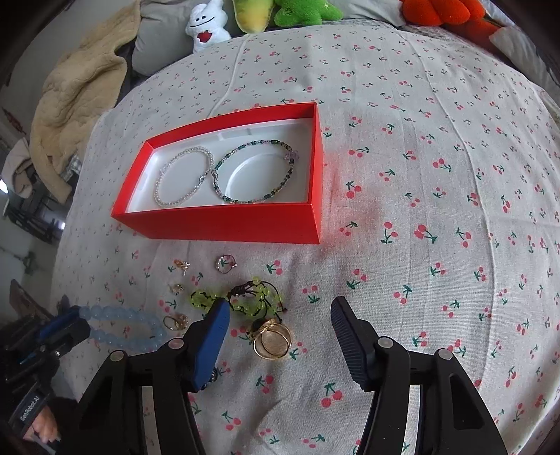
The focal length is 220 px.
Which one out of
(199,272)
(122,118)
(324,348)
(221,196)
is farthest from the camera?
(122,118)

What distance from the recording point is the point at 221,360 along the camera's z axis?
0.140 meters

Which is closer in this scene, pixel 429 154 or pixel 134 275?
pixel 429 154

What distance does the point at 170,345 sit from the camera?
2.78 inches

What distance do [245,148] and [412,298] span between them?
0.165 m

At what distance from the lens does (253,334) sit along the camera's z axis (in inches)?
5.10

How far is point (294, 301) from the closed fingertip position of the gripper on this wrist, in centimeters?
1.6

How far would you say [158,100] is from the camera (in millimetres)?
306

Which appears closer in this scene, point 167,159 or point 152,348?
point 152,348

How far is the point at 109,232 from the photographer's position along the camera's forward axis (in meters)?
0.220

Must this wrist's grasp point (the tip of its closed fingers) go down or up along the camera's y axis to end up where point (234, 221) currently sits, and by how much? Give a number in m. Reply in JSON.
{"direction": "up", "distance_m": 0.052}

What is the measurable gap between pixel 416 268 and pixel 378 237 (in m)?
0.034

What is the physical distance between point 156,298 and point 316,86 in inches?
11.58

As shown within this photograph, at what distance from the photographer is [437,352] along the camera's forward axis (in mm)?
62

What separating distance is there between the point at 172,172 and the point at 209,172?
0.147 feet

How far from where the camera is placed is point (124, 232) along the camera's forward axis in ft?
0.686

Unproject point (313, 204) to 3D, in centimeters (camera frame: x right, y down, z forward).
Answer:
(1.7, -2.1, 10.9)

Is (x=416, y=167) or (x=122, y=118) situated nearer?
(x=416, y=167)

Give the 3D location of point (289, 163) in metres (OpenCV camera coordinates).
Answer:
(0.006, -0.057, 0.141)

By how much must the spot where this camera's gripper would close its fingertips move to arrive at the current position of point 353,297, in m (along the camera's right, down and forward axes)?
(0.045, -0.004, 0.002)

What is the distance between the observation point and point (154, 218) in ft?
0.468

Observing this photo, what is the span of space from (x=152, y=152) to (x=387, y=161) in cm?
23.3

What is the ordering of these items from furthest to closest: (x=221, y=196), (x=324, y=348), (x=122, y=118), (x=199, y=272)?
(x=122, y=118)
(x=199, y=272)
(x=221, y=196)
(x=324, y=348)

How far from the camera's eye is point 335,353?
122mm

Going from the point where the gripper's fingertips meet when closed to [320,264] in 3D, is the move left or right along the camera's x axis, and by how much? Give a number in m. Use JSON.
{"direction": "right", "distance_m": 0.026}

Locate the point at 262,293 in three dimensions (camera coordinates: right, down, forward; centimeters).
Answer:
(-1.3, 3.2, 14.4)

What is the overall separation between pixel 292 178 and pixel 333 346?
0.113 m
